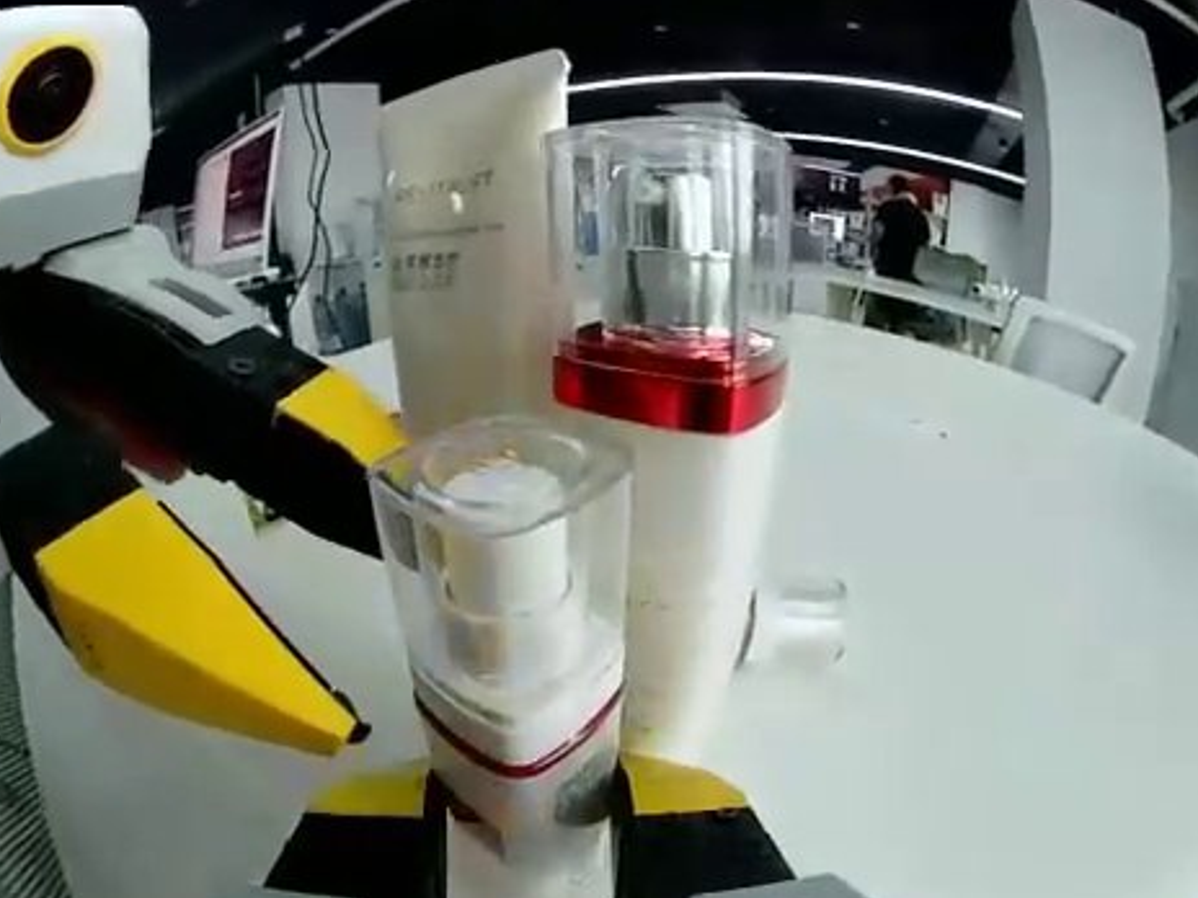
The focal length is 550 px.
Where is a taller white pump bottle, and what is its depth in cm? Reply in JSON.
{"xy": [672, 445], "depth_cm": 8.3}
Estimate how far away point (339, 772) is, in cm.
15.9
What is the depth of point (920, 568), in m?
0.231
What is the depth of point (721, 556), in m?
0.092
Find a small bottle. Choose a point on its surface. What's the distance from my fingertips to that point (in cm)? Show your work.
Where the fingertips would meet: at (574, 746), depth ≈ 12.8 cm
Small bottle: at (517, 651), depth ≈ 6.9 cm
Ahead = object depth − fingertip depth = 6.9 − 12.8 = -5.9 cm
Right of the fingertips ≈ -1.3 cm
Down from the fingertips ≈ -3.9 cm
Straight-line distance = √(ahead² + right² + down²) = √((-5.9)² + (-1.3)² + (-3.9)²) = 7.2 cm
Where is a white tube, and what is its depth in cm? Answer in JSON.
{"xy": [466, 225], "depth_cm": 10.3}
